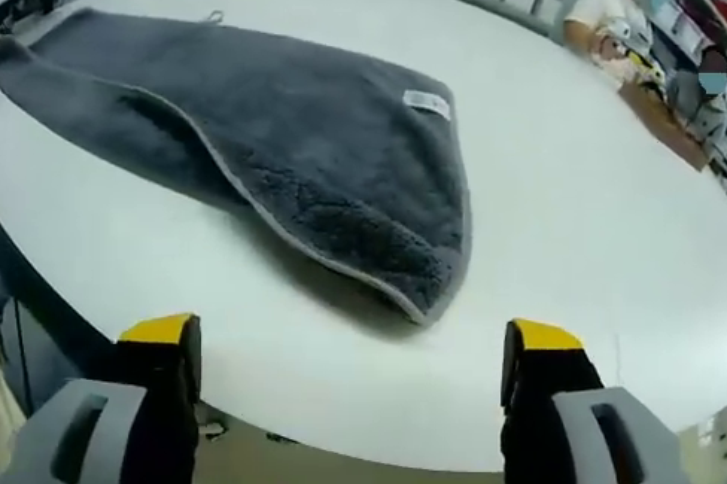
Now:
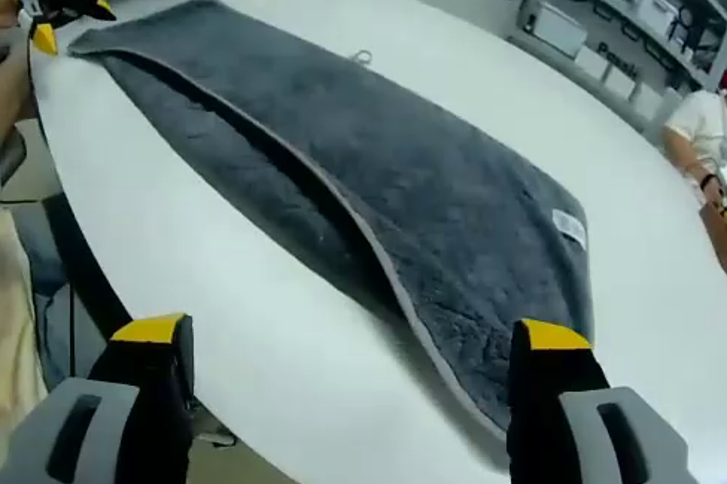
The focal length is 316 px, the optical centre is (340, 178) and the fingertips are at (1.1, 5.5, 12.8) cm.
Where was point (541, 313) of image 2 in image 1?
[387, 178]
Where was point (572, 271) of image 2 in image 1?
[427, 136]
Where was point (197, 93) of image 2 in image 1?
[77, 81]
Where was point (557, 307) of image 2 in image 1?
[410, 171]
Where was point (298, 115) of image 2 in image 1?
[150, 74]
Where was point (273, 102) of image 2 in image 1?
[133, 71]
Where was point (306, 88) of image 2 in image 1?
[159, 54]
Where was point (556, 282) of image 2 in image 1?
[406, 148]
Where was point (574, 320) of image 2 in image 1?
[434, 179]
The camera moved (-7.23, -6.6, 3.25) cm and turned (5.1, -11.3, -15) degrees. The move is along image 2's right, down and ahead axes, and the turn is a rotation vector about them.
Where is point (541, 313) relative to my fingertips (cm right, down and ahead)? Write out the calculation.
Same point in image 1: (387, 178)
Lens distortion: too large to triangulate
Depth by eye ≈ 17.7 cm
Right of the camera ≈ 14.4 cm
Down from the camera ≈ 9.7 cm
Offset = (right, down, depth) - fingertips = (14.4, 9.7, 17.7) - (1.1, 5.5, 12.8) = (13.3, 4.2, 4.9) cm
Between the fingers? no
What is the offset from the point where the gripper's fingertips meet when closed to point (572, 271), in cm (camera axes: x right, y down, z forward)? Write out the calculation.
Same point in image 1: (427, 136)
Lens distortion: too large to triangulate
Depth by eye ≈ 20.5 cm
Right of the camera ≈ 19.7 cm
Down from the camera ≈ 7.9 cm
Offset = (right, down, depth) - fingertips = (19.7, 7.9, 20.5) - (1.1, 5.5, 12.8) = (18.6, 2.4, 7.7) cm
Between the fingers? no
